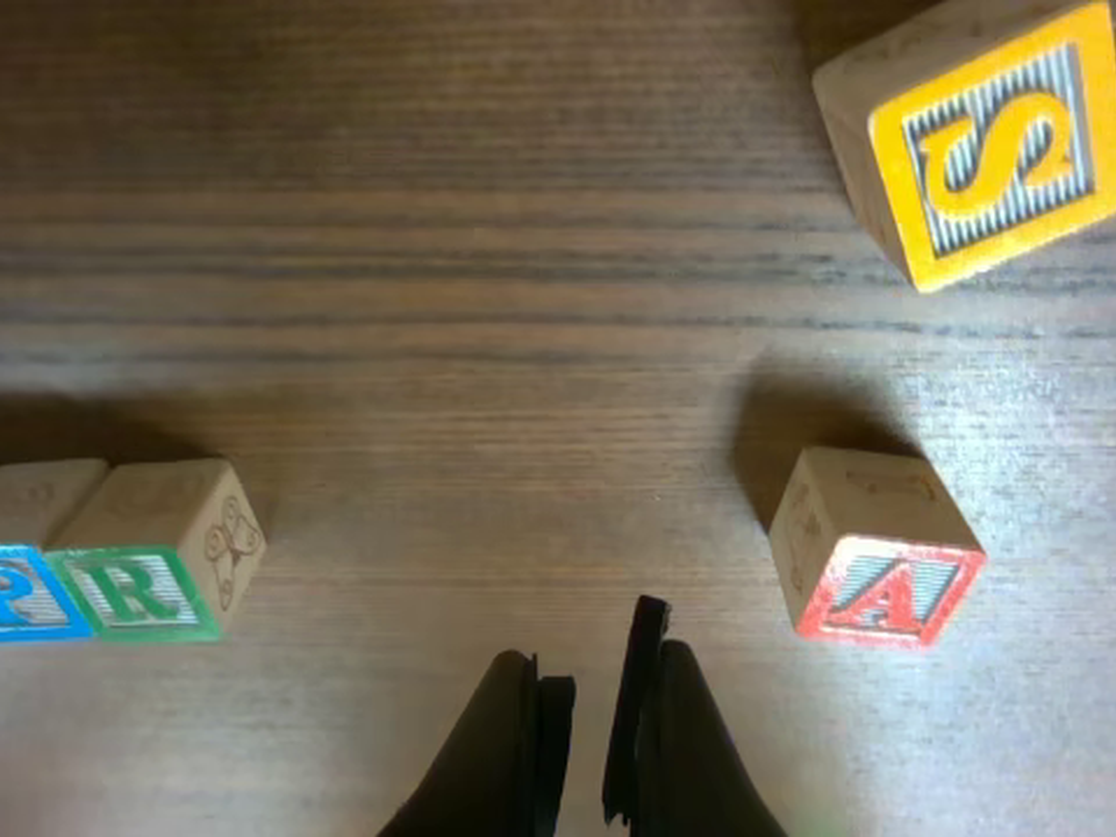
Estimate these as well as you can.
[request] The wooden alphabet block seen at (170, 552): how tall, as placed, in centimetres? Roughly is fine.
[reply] 3 centimetres
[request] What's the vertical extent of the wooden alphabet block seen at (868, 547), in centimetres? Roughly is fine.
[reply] 3 centimetres
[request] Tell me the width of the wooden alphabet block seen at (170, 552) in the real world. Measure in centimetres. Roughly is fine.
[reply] 5 centimetres
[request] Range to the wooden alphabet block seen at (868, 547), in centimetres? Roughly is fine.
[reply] 15 centimetres
